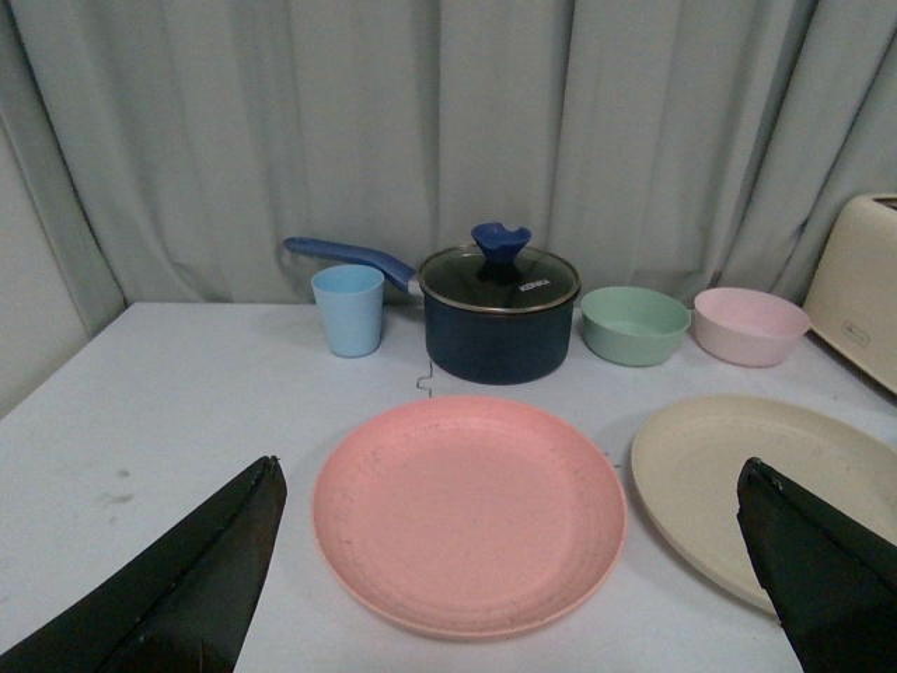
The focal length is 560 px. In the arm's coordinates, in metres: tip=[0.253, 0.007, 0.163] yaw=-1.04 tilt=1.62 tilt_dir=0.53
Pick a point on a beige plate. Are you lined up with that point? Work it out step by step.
Beige plate: at (693, 447)
Going straight down, the gripper lands: below the image
Error right in the image ≈ 0.207 m
Error up in the image ≈ 0.301 m
Image right, in the arm's axes = (cos(yaw), sin(yaw)) = (cos(-1.04), sin(-1.04)) = (0.506, -0.862)
Image up, in the arm's axes = (-sin(yaw), cos(yaw)) = (0.862, 0.506)
Move = error right · image right + error up · image up = 0.207 · (0.506, -0.862) + 0.301 · (0.862, 0.506) = (0.364, -0.026) m
New position = tip + move = (0.253, 0.007) + (0.364, -0.026) = (0.617, -0.019) m
Length of the move = √(0.364² + (-0.026)²) = 0.365 m
Lined up (within 0.02 m)? 0.365 ≥ 0.02, so no
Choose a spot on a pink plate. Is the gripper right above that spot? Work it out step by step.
Pink plate: at (468, 512)
Going straight down, the gripper lands: below the image
Error right in the image ≈ 0.014 m
Error up in the image ≈ 0.245 m
Image right, in the arm's axes = (cos(yaw), sin(yaw)) = (cos(-1.04), sin(-1.04)) = (0.506, -0.862)
Image up, in the arm's axes = (-sin(yaw), cos(yaw)) = (0.862, 0.506)
Move = error right · image right + error up · image up = 0.014 · (0.506, -0.862) + 0.245 · (0.862, 0.506) = (0.218, 0.112) m
New position = tip + move = (0.253, 0.007) + (0.218, 0.112) = (0.471, 0.119) m
Length of the move = √(0.218² + 0.112²) = 0.245 m
Lined up (within 0.02 m)? 0.245 ≥ 0.02, so no
